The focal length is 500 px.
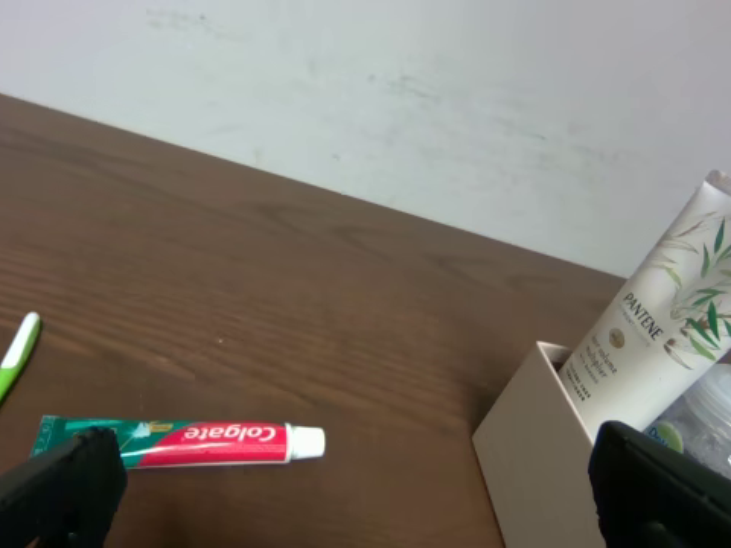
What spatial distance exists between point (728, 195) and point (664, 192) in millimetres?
459

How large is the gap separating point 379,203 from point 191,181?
0.232 m

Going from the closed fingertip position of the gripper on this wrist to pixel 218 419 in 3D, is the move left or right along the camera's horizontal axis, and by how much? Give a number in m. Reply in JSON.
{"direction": "left", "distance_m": 0.082}

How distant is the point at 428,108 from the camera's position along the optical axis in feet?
1.862

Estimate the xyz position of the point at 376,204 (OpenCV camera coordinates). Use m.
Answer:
(0.014, -0.087, 0.628)

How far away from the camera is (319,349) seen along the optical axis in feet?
1.206

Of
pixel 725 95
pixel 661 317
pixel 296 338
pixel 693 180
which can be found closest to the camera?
pixel 661 317

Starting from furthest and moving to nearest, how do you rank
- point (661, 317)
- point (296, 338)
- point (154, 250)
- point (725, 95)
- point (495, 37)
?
point (725, 95) > point (495, 37) > point (154, 250) > point (296, 338) > point (661, 317)

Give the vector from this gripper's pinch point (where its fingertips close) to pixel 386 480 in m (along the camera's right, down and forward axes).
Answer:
(0.017, 0.088, 0.196)

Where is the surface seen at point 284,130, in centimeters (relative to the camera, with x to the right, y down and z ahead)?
(-9.6, -16.9, 57.8)

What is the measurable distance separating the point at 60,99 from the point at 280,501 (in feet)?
1.750

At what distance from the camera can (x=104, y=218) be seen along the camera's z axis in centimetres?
41.3

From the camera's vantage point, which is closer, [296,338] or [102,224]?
[296,338]

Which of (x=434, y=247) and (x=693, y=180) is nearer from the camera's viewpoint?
(x=434, y=247)

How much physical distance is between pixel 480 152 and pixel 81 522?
0.579m

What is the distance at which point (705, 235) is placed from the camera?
0.747 ft

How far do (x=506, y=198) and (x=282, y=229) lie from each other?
296mm

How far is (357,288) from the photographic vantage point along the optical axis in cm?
45.2

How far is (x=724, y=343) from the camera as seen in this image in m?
0.212

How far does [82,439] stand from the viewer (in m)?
0.082

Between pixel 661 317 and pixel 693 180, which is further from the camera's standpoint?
pixel 693 180

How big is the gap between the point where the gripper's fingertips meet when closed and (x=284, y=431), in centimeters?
18.4

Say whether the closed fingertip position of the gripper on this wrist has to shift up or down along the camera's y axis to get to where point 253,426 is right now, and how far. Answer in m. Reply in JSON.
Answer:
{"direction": "down", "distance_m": 0.049}

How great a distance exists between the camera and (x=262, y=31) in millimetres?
520

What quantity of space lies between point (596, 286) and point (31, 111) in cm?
70.0

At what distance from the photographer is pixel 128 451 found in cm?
23.8

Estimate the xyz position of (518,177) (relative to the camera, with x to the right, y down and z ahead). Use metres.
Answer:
(0.187, -0.118, 0.615)
